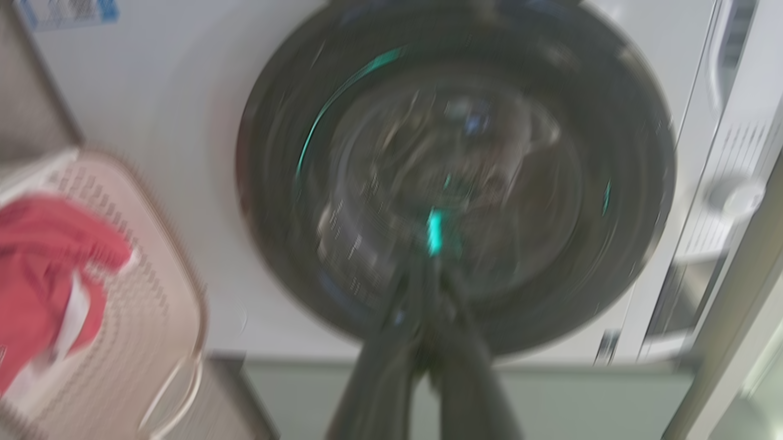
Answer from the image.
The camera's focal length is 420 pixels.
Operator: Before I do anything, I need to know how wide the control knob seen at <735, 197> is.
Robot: about 5.5 centimeters
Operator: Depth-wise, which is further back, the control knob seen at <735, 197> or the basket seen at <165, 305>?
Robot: the basket
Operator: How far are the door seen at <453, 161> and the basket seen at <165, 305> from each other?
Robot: about 42.0 centimeters
